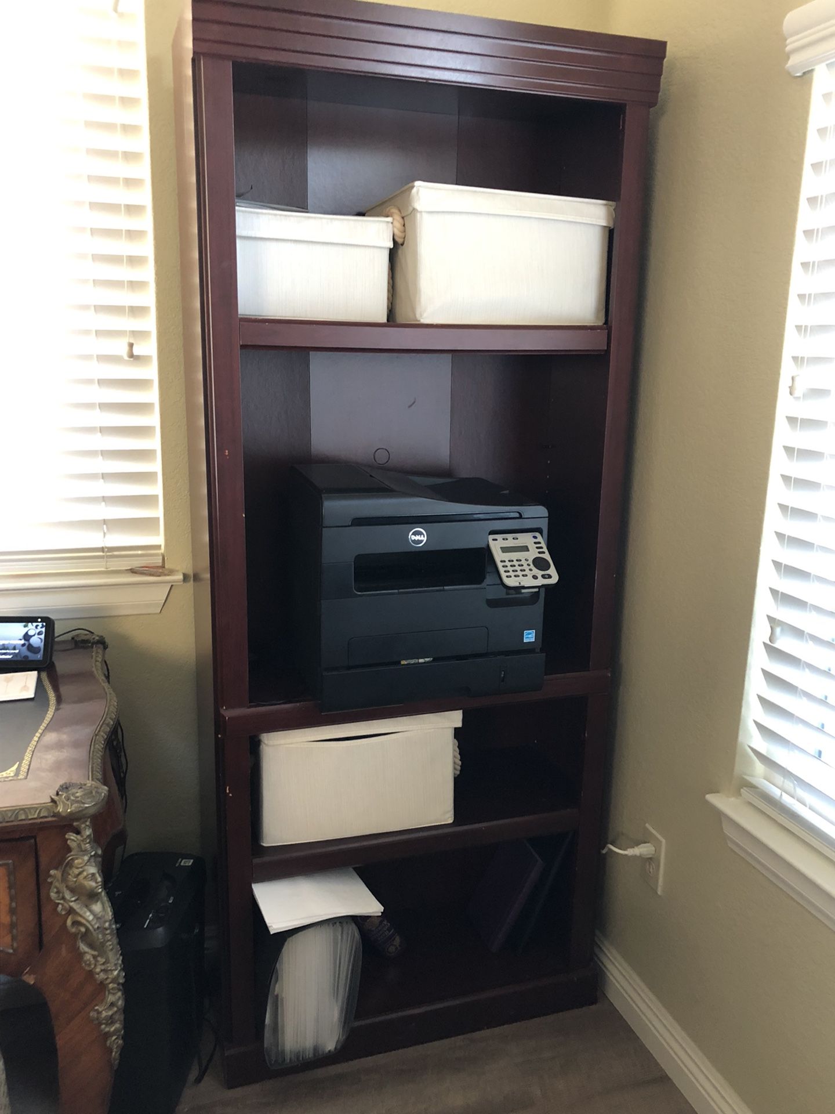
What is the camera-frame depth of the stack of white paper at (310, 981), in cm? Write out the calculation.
Edge pixels: (315, 873), (327, 1055)
True size parallel to the image plane ≈ 33.0 cm
Size in pixels = √((327 − 315)² + (1055 − 873)²) = 182 px
Focal length ≈ 890 px
Distance from the camera = focal length × true size / size in pixels = 890 × 33.0 / 182 = 161.4 cm
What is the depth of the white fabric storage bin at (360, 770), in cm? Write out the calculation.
Edge pixels: (258, 791), (459, 767)
True size parallel to the image plane ≈ 37.3 cm
Size in pixels = √((459 − 258)² + (791 − 767)²) = 202 px
Distance from the camera = focal length × true size / size in pixels = 890 × 37.3 / 202 = 164.3 cm
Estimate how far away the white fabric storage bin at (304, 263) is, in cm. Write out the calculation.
Edge pixels: (236, 263), (388, 263)
True size parallel to the image plane ≈ 25.1 cm
Size in pixels = 388 − 236 = 152 px
Distance from the camera = focal length × true size / size in pixels = 890 × 25.1 / 152 = 147.0 cm
